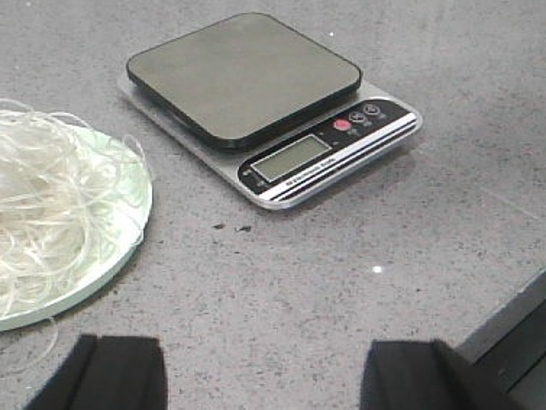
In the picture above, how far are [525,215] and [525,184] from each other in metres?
0.032

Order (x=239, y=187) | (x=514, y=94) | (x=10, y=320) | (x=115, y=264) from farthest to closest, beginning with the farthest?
1. (x=514, y=94)
2. (x=239, y=187)
3. (x=115, y=264)
4. (x=10, y=320)

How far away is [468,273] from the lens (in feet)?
1.380

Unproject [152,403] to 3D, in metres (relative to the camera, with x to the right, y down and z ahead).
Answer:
(-0.018, 0.029, 0.103)

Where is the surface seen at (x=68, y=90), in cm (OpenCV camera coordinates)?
(-16.7, -9.3, 58.3)

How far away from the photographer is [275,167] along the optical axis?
18.33 inches

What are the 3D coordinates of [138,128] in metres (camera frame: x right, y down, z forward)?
(-0.102, -0.058, 0.539)

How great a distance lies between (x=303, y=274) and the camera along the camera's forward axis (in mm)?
423

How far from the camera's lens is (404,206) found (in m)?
0.466

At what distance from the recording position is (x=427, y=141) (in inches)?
20.41

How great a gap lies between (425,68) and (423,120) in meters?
0.075

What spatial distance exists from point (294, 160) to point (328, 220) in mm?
47

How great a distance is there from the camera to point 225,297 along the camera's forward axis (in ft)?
1.347

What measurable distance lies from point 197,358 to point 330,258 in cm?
10.5

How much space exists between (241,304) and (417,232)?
0.124 m

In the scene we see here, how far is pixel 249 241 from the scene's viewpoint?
1.458ft

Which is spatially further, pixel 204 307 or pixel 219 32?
pixel 219 32

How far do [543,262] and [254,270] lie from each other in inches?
6.79

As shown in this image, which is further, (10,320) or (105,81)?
(105,81)

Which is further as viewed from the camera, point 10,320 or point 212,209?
point 212,209

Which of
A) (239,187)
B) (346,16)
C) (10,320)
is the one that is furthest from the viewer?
(346,16)

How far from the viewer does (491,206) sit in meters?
0.465

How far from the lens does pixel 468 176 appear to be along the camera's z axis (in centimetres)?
48.8
